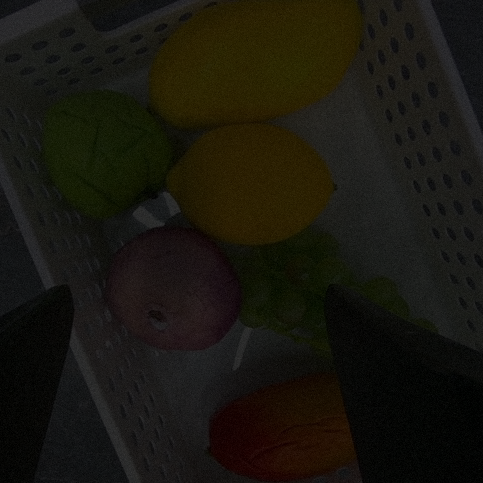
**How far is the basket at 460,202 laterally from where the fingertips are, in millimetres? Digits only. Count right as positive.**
130

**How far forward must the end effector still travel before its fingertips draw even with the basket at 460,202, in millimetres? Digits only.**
71

